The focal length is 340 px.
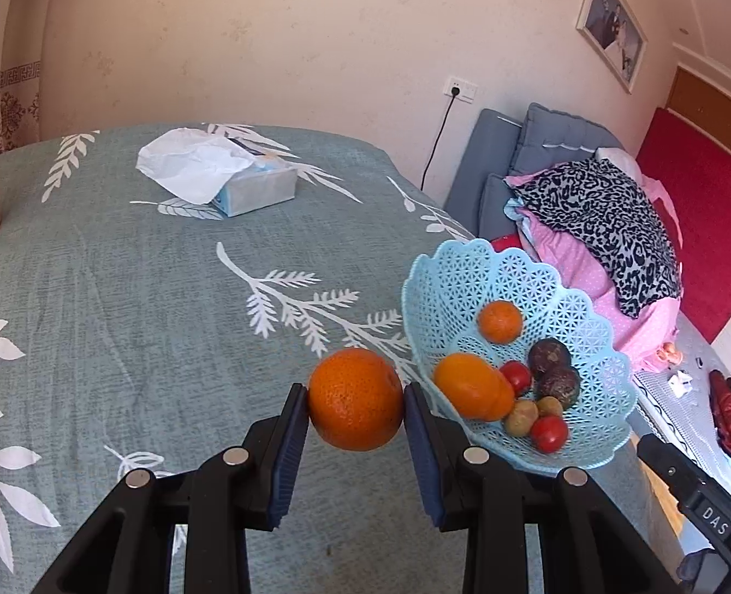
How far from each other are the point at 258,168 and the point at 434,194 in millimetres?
1357

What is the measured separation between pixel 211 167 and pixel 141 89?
0.803 metres

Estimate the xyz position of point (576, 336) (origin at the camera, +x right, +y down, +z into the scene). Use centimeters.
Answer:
(20.2, 3.6, 27.5)

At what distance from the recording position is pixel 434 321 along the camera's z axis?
26.7cm

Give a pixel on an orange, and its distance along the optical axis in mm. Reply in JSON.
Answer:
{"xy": [357, 399], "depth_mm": 108}

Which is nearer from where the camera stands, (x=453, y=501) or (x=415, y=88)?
(x=453, y=501)

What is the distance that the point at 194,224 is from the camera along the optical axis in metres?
0.282

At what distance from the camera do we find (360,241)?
341 mm

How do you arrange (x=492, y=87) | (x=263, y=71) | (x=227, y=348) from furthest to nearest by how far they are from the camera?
1. (x=492, y=87)
2. (x=263, y=71)
3. (x=227, y=348)

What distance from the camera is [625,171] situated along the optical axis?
146.0 cm

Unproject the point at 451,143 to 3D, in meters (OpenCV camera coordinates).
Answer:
(0.388, -0.690, 1.373)

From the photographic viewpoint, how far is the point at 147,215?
0.889 feet

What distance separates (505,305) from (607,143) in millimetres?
2144

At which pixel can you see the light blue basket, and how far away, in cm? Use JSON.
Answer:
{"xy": [469, 268], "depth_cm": 29.6}

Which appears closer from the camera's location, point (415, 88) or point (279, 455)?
point (279, 455)

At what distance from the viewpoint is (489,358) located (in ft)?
0.867

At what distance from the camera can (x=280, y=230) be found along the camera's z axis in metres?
0.313

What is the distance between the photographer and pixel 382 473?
175mm

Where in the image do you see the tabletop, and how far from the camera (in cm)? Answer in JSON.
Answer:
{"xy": [114, 339], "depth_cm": 17.7}

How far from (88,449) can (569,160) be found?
6.192 ft

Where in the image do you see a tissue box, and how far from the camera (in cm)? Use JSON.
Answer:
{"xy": [256, 192], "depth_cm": 31.7}
